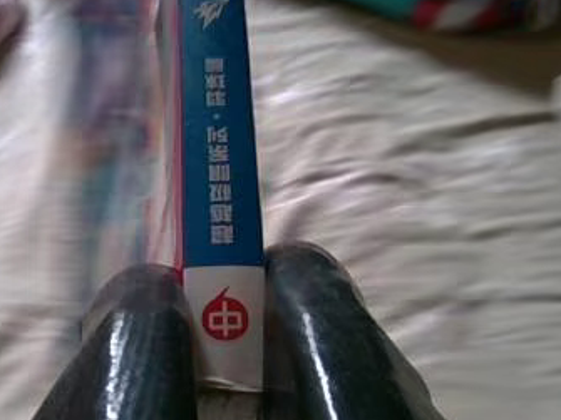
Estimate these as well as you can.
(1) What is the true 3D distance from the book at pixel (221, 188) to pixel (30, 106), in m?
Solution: 0.699m
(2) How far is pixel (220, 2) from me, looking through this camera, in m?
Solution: 0.109m
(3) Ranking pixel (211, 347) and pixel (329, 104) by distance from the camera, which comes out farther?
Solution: pixel (329, 104)
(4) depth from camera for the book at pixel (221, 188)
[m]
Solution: 0.091m
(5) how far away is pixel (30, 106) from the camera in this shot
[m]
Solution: 0.725m
